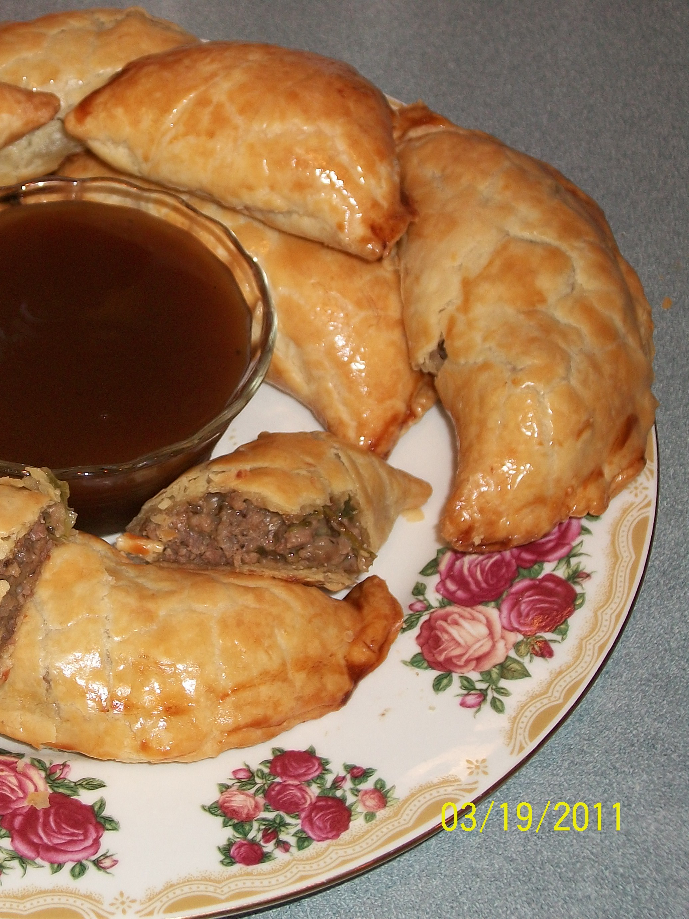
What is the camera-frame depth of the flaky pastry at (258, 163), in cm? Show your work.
Edge pixels: (83, 98), (408, 221)
Real span parallel to the image plane ≈ 8.5 cm
Span in the image = sqrt((408 - 83)^2 + (221 - 98)^2) = 347 px
Focal length ≈ 2190 px
Depth = focal length * real span / span in the image = 2190 * 8.5 / 347 = 53.6 cm
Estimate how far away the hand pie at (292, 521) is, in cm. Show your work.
Edge pixels: (117, 543), (430, 486)
Real span parallel to the image plane ≈ 7.2 cm
Span in the image = sqrt((430 - 117)^2 + (543 - 486)^2) = 318 px
Depth = focal length * real span / span in the image = 2190 * 7.2 / 318 = 49.6 cm
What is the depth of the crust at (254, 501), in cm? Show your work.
Edge pixels: (117, 544), (429, 486)
Real span parallel to the image plane ≈ 7.2 cm
Span in the image = sqrt((429 - 117)^2 + (544 - 486)^2) = 317 px
Depth = focal length * real span / span in the image = 2190 * 7.2 / 317 = 49.7 cm
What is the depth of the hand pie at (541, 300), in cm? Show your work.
Edge pixels: (420, 103), (496, 550)
Real span parallel to the image plane ≈ 10.8 cm
Span in the image = sqrt((496 - 420)^2 + (550 - 103)^2) = 453 px
Depth = focal length * real span / span in the image = 2190 * 10.8 / 453 = 52.2 cm
